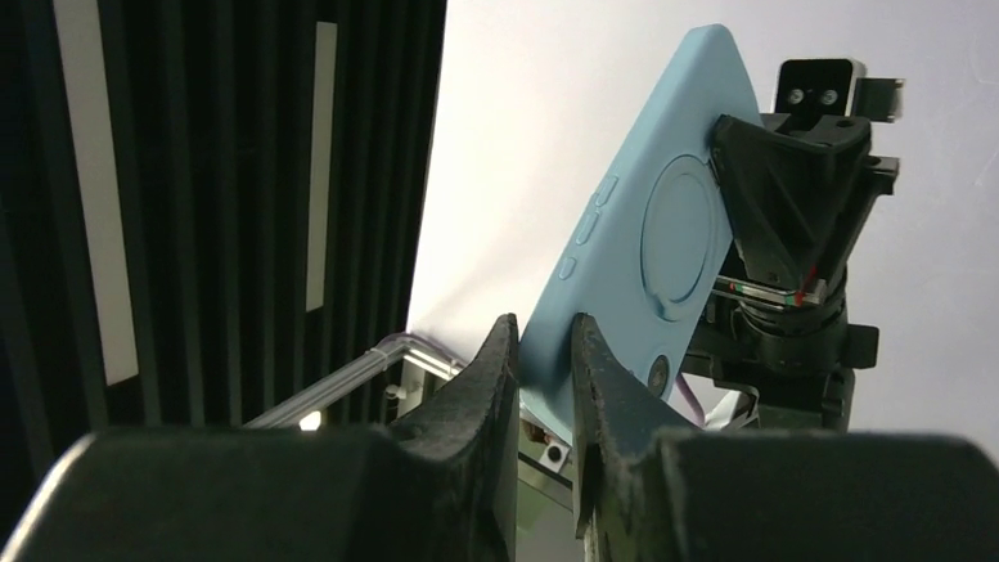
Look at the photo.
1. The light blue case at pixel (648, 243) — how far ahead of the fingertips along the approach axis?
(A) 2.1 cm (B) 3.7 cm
(B)
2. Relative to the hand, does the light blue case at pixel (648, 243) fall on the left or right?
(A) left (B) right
(B)
